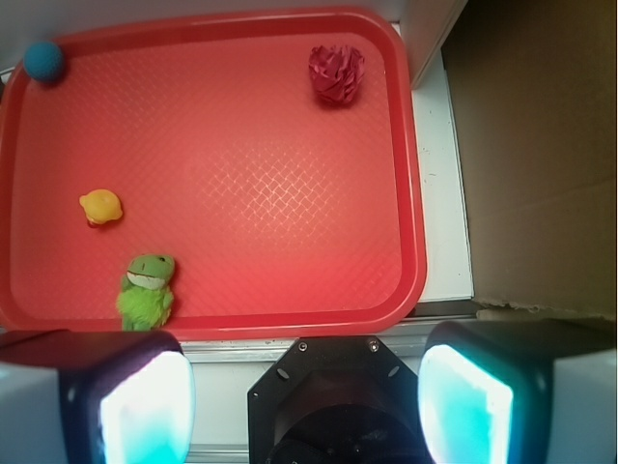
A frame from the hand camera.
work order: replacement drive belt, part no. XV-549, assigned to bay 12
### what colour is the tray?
red

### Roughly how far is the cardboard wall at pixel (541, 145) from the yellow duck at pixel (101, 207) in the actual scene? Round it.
0.37 metres.

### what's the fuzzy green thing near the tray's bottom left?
a plush frog toy

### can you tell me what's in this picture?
a tray holding a few small items, including a ball, a crumpled wad, a little yellow toy and a plush toy, with gripper parts along the bottom edge.

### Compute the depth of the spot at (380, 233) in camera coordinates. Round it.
0.32 metres.

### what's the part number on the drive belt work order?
the part number is XV-549.

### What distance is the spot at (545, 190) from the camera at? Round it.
0.21 metres.

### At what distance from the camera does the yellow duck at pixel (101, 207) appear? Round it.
0.30 metres.

